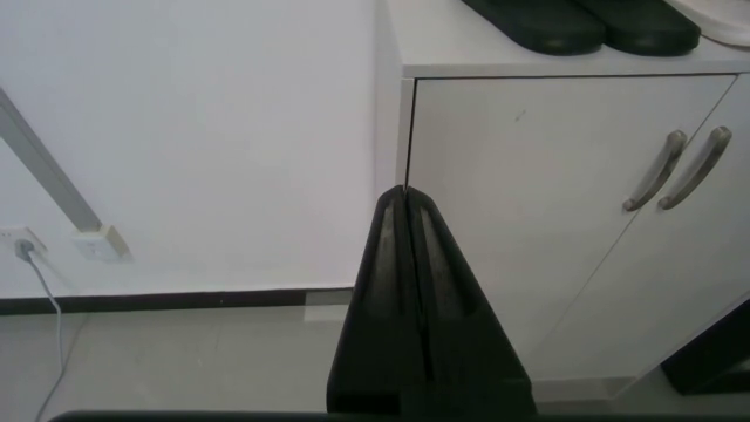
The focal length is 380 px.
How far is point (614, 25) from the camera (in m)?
0.255
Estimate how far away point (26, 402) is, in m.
0.758
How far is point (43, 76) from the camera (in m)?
0.503
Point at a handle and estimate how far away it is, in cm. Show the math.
Pixel: (720, 136)
Edge pixels: (667, 208), (728, 129)
Span in the image = √((728 − 667)² + (208 − 129)²) = 100 px
Real span ≈ 8.1 cm
Depth = focal length × real span / span in the image = 380 × 8.1 / 100 = 30.8 cm
